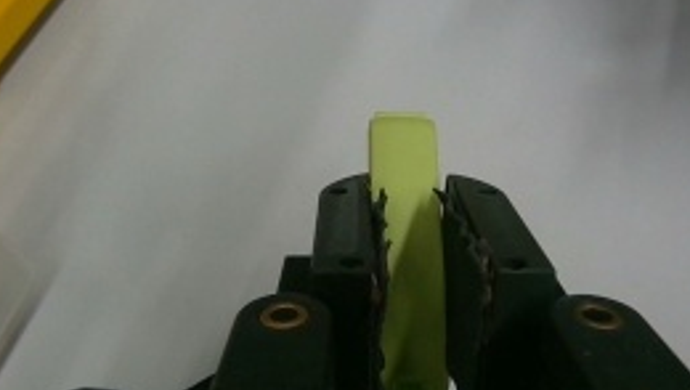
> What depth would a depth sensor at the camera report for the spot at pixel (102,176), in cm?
approx. 21.2 cm
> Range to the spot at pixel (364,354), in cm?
approx. 7.9 cm
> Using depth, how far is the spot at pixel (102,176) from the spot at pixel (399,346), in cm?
approx. 15.8 cm
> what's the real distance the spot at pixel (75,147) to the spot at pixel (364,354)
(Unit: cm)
approx. 17.9 cm
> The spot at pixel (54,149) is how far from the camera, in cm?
approx. 21.7 cm
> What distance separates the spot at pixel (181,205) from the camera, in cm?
approx. 20.8 cm
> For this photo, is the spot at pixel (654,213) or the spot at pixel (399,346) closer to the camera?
the spot at pixel (399,346)
